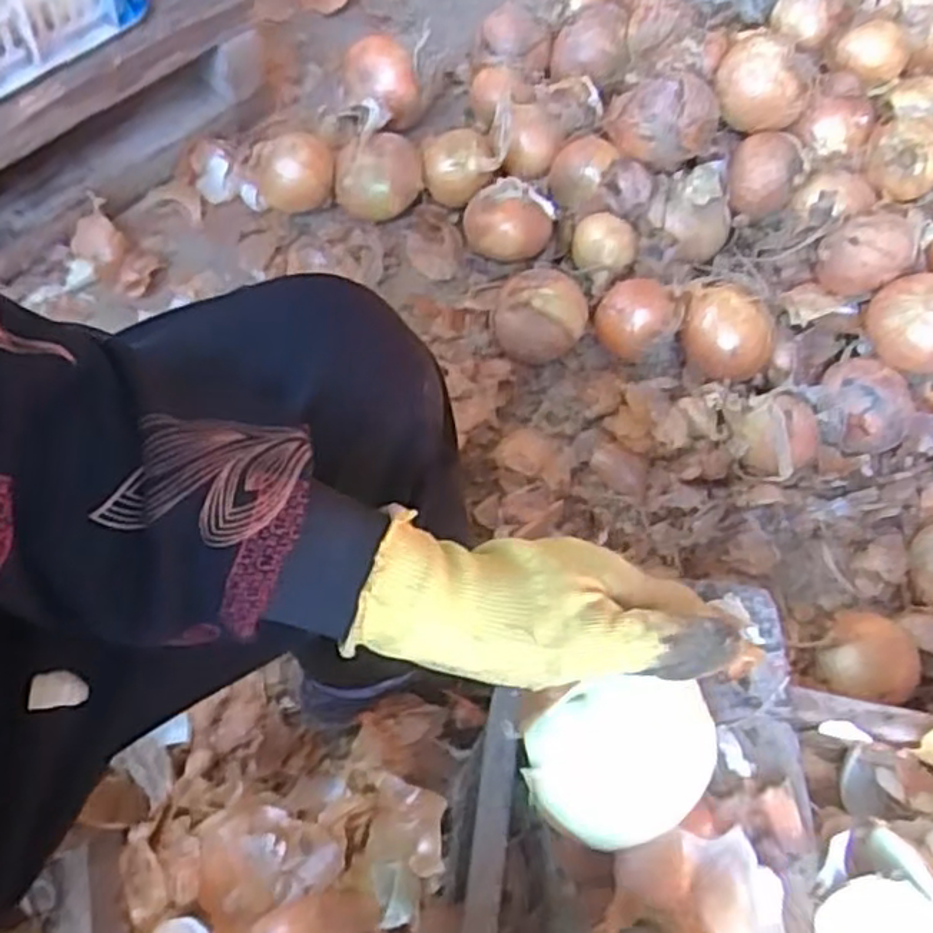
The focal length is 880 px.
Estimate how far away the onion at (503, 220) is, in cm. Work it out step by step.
Edge pixels: (462, 220), (555, 220)
Physical size ~ 9.5 cm
Size in pixels = 555 - 462 = 93 px
Distance from the camera = focal length * physical size / size in pixels = 880 * 9.5 / 93 = 89.9 cm
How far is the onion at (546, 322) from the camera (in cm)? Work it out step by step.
Edge pixels: (491, 315), (588, 315)
Physical size ~ 9.5 cm
Size in pixels = 588 - 491 = 97 px
Distance from the camera = focal length * physical size / size in pixels = 880 * 9.5 / 97 = 86.2 cm
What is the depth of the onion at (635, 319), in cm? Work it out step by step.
Edge pixels: (605, 349), (669, 286)
Physical size ~ 8.7 cm
Size in pixels = sqrt((669 - 605)**2 + (349 - 286)**2) = 90 px
Distance from the camera = focal length * physical size / size in pixels = 880 * 8.7 / 90 = 85.1 cm
